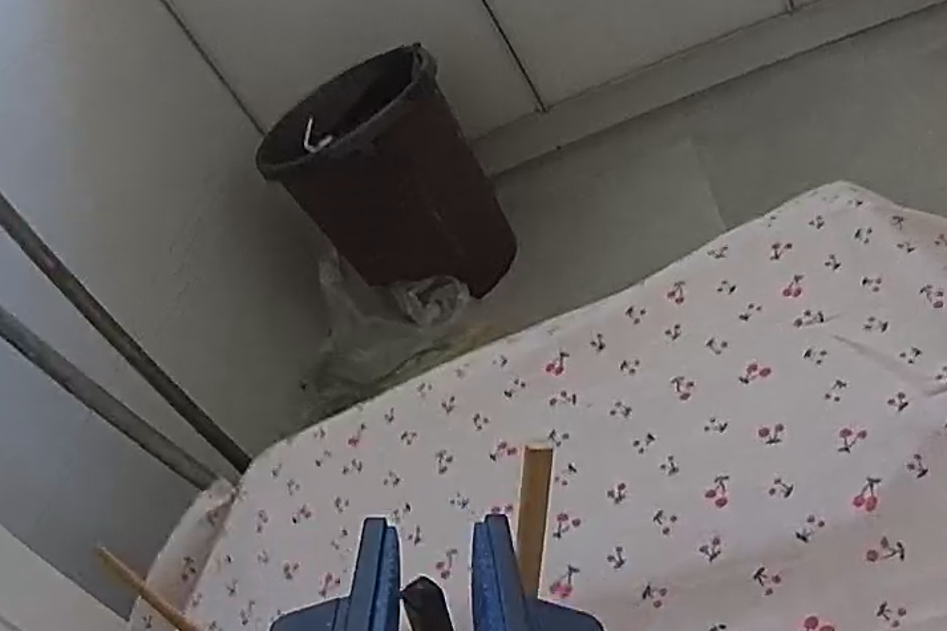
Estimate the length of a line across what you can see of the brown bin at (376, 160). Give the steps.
Real span ≈ 21.5 cm
Opposite edges: (317, 226), (474, 154)
Span in the image = √((474 - 317)² + (226 - 154)²) = 173 px
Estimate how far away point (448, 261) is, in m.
1.022
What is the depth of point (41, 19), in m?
0.836
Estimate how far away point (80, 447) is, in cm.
70.2
